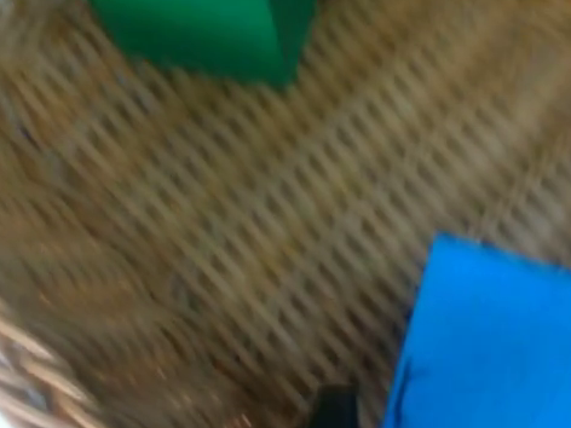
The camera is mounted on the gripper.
Depth estimate for the spot at pixel x=507, y=370, please. Estimated at 5.1 inches.
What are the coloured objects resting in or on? They are in what looks like a brown woven wicker basket.
Distance of the blue cube @ x=535, y=382 from the lens? I'd estimate 5.1 inches.
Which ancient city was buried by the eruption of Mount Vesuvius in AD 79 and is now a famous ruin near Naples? Pompeii
What's the 3D distance the spot at pixel x=398, y=233 to the spot at pixel x=526, y=306? 2.5 inches
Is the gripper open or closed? It can't be told from this photo, as only a small dark shape that may be part of the gripper shows at the bottom edge.
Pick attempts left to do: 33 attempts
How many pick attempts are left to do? There are 33 attempts left to do.
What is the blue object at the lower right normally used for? It looks like a plain block, which is normally used for stacking or play.
Of the spot at pixel x=189, y=161 and the spot at pixel x=506, y=385, which has the smaller depth? The spot at pixel x=506, y=385.
